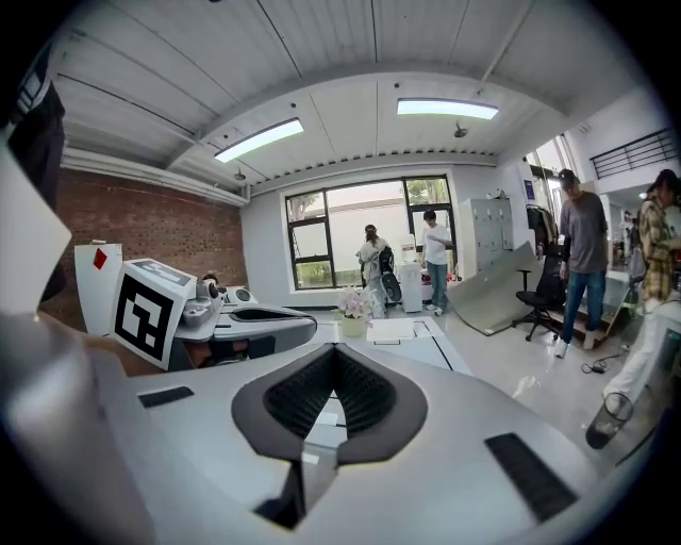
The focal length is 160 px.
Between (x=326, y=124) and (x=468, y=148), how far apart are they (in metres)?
2.681

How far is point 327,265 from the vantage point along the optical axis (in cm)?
350.2

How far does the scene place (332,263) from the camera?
3.441m

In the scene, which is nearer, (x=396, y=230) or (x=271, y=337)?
(x=271, y=337)

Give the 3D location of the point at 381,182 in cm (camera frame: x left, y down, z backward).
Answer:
(-93.3, -174.4, -307.5)

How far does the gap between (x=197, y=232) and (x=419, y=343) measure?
11.343ft

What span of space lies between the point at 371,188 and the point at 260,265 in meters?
3.002

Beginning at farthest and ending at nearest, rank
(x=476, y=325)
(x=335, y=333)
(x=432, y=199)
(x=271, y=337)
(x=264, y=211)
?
(x=264, y=211), (x=432, y=199), (x=476, y=325), (x=335, y=333), (x=271, y=337)

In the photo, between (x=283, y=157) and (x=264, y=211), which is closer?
(x=283, y=157)

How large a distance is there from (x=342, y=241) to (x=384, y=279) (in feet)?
4.730

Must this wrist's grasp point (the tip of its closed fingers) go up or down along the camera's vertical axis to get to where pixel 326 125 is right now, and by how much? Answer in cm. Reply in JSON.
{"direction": "up", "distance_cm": 196.0}

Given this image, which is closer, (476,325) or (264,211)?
(476,325)

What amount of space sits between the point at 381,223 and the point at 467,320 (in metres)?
2.331

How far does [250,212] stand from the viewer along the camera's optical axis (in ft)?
11.173

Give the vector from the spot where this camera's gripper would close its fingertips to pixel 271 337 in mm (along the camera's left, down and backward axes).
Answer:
(54, 15, -32)

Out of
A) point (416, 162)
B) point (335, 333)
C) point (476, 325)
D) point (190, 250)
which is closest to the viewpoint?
point (335, 333)

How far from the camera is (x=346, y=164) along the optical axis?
2.778 m

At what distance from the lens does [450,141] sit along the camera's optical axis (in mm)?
2000

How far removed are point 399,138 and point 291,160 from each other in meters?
1.894

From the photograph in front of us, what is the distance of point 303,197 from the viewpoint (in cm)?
344.6

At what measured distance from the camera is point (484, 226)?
6.927 ft

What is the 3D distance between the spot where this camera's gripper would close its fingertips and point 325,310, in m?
3.343

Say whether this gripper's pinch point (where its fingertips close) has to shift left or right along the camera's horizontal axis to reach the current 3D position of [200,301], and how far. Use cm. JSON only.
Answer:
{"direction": "left", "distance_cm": 13.1}

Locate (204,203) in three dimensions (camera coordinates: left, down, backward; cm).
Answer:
(252.0, -119.1, -245.5)

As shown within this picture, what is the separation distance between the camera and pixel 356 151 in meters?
2.485

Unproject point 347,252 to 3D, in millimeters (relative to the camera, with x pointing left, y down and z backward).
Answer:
(-225, -283, -3379)

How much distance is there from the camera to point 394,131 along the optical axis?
1929 mm
